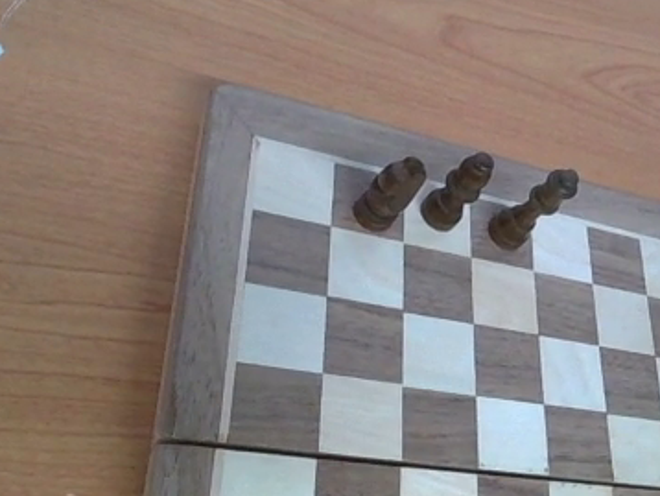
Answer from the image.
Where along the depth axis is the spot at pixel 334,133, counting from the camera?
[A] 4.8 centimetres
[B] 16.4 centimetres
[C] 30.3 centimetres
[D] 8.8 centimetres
C
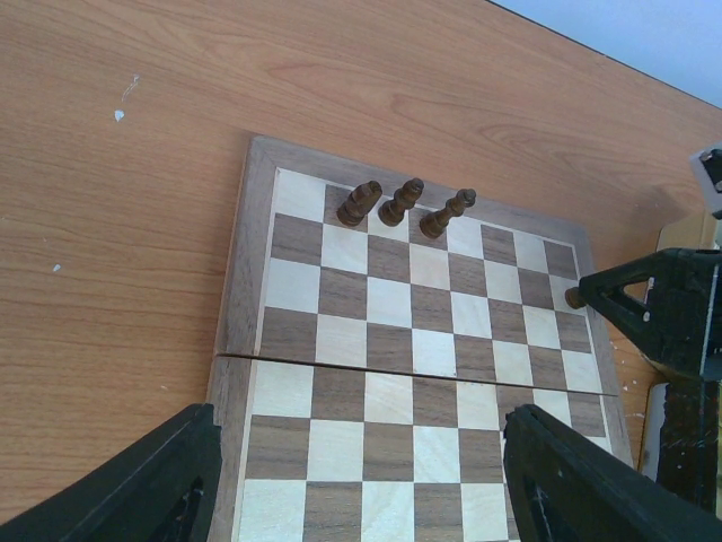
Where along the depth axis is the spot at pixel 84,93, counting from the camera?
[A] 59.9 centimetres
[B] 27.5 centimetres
B
